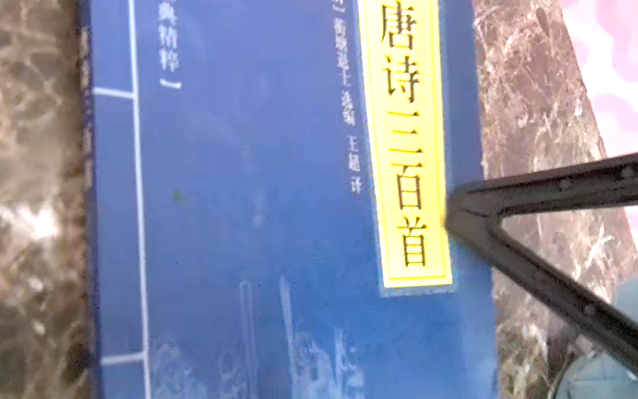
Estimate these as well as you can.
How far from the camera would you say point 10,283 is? about 9.3 cm
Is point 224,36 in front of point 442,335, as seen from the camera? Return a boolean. true
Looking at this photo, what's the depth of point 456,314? about 17.3 cm
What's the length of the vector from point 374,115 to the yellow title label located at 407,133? about 1.5 cm
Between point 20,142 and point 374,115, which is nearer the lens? point 20,142
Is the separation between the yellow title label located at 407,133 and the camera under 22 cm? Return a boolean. true
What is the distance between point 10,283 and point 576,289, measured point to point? about 14.3 cm
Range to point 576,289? about 15.6 cm
